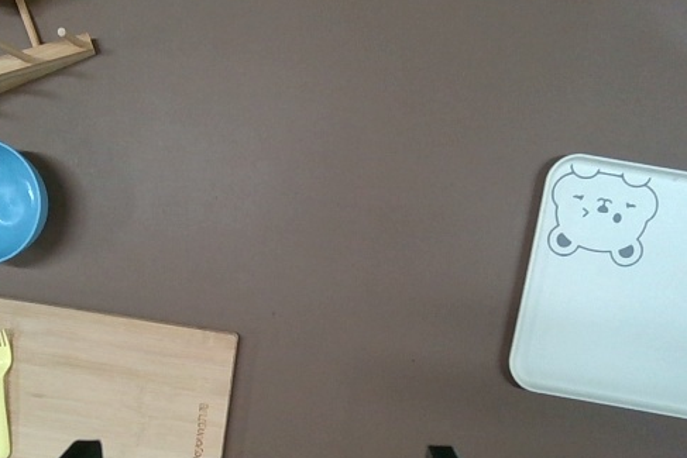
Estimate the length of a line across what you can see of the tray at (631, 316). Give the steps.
Actual span ~ 26.5 cm
Opposite edges: (625, 406), (666, 170)
Span in the image = sqrt((666 - 625)**2 + (406 - 170)**2) = 240 px
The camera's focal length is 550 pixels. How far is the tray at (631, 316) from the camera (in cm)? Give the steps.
Distance = focal length * actual span / span in the image = 550 * 26.5 / 240 = 60.7 cm
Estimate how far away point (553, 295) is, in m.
0.606
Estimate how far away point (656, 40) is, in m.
0.586
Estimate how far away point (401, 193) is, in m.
0.612
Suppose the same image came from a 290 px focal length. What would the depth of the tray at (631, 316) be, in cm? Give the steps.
Distance = focal length * actual span / span in the image = 290 * 26.5 / 240 = 32.0 cm
